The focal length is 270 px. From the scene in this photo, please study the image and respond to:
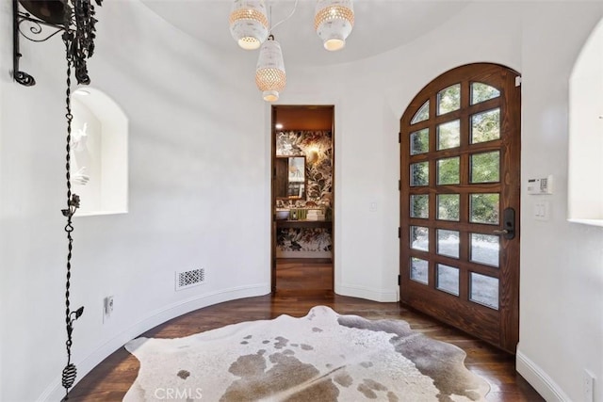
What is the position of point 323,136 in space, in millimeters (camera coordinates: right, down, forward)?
(427, -1236, 5281)

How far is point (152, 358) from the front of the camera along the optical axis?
1.96 metres

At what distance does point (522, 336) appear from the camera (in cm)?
186

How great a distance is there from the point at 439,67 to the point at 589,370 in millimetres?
2495

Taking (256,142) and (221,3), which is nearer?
(221,3)

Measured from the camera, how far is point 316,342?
216cm

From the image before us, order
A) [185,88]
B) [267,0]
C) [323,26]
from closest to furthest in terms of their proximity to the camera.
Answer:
[323,26] < [267,0] < [185,88]

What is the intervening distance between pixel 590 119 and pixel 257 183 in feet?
9.26

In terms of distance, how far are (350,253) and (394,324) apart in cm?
99

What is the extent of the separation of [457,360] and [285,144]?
427 cm

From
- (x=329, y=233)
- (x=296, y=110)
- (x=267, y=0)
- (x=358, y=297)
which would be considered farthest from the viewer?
(x=329, y=233)

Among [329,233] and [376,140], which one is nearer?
[376,140]

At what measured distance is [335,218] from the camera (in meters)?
3.41

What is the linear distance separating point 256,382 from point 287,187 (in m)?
3.88

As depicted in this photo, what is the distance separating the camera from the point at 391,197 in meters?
3.14

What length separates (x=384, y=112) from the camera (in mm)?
3125

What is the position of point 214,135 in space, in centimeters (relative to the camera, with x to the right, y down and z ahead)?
(-96, -73, 302)

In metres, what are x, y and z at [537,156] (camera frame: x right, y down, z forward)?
(1.50, -0.28, 1.73)

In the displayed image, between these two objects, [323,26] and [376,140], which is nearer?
[323,26]

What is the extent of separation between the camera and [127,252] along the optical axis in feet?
7.21

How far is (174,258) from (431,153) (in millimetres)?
2735

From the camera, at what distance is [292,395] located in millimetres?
1572

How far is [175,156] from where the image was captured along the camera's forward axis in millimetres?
2664
